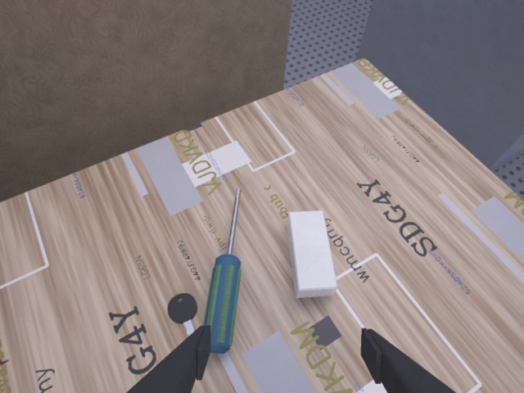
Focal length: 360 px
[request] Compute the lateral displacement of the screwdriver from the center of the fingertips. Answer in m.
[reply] 0.040 metres left.
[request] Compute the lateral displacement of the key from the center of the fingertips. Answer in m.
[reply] 0.074 metres left.
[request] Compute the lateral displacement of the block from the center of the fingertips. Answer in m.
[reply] 0.026 metres right.
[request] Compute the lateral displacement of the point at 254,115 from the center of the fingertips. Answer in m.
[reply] 0.022 metres left.
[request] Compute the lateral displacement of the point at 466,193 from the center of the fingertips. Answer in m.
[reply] 0.185 metres right.
